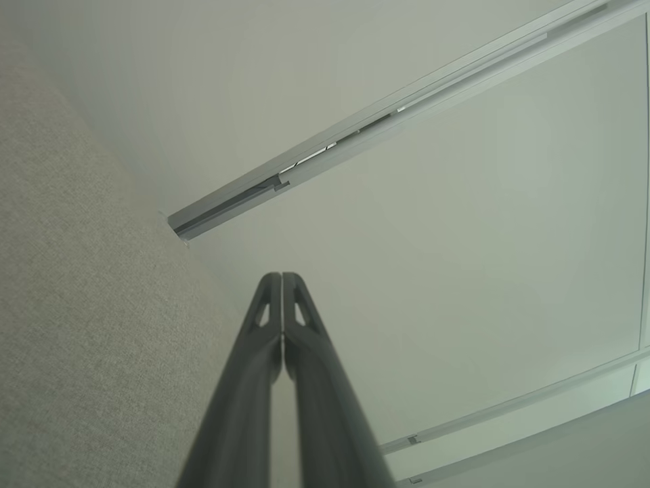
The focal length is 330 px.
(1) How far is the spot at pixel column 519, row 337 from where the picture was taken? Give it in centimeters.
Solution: 103.1 cm.
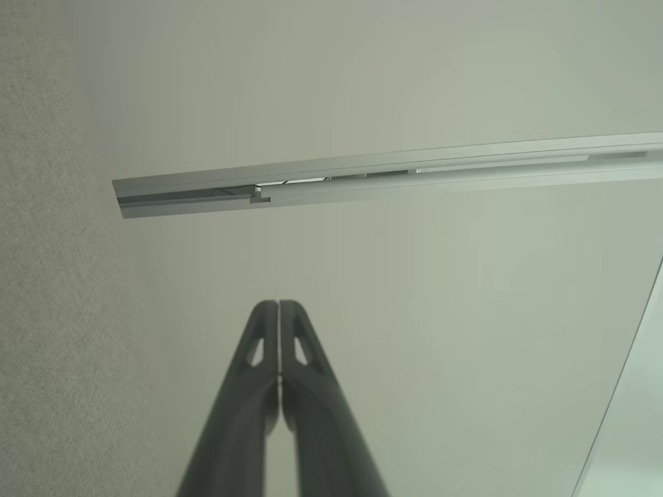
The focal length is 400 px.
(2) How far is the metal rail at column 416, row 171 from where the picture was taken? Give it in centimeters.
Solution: 72.3 cm.
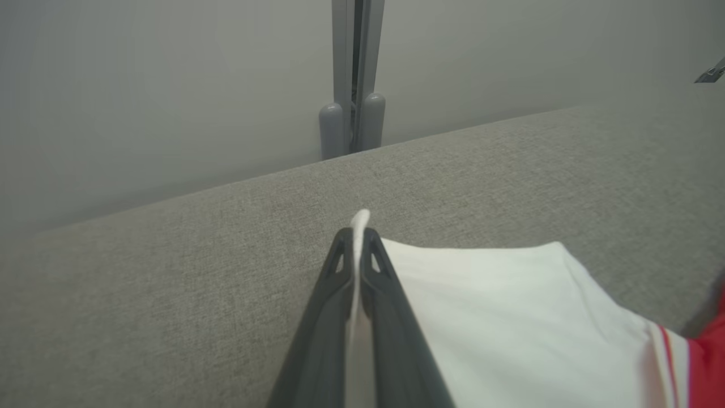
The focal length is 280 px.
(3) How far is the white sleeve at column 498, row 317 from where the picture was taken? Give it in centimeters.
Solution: 13.1 cm.
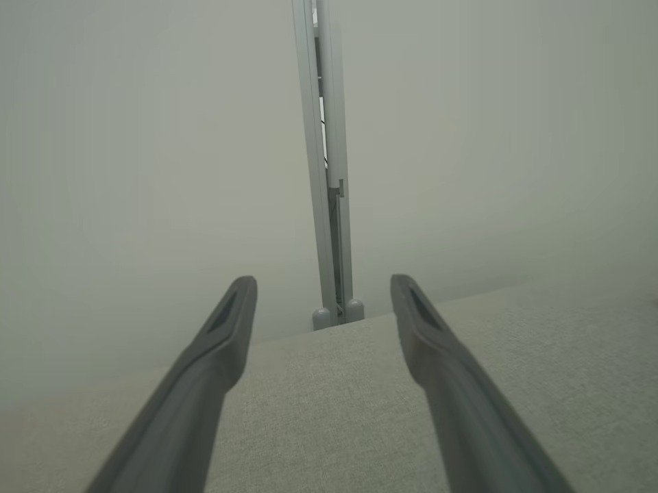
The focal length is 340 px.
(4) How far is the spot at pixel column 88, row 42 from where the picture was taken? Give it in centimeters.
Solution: 49.0 cm.
